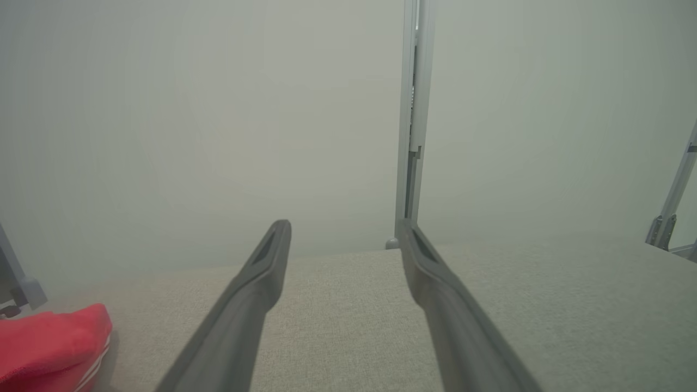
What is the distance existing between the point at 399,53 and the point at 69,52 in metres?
0.664

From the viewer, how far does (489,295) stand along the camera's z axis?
0.324m

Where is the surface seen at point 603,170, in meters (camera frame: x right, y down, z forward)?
(0.775, -0.115, 0.787)

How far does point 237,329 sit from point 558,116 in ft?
3.016

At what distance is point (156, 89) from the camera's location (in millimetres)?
534

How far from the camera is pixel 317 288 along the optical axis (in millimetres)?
352

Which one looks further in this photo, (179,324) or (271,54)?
(271,54)

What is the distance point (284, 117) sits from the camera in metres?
0.599

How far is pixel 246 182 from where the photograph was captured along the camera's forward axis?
63.1 cm

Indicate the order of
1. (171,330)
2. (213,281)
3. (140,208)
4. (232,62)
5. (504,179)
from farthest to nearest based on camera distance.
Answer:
(504,179) > (140,208) > (232,62) > (213,281) > (171,330)

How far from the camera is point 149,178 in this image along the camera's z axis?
23.12 inches

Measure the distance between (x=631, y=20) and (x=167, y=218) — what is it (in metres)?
1.265

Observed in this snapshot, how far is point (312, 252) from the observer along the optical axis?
0.721m

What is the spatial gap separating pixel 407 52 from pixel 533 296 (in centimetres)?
54.8

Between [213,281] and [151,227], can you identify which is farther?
[151,227]

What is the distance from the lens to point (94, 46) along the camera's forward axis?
487 mm

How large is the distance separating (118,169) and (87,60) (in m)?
0.217

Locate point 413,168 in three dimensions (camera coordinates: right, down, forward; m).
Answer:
(0.169, -0.104, 0.708)

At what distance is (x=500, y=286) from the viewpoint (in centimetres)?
34.2

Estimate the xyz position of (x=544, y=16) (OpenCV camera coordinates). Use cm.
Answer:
(46.8, -45.7, 61.3)

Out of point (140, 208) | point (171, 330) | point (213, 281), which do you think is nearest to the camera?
point (171, 330)

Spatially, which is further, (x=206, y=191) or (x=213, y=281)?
(x=206, y=191)

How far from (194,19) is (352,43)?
31.7cm
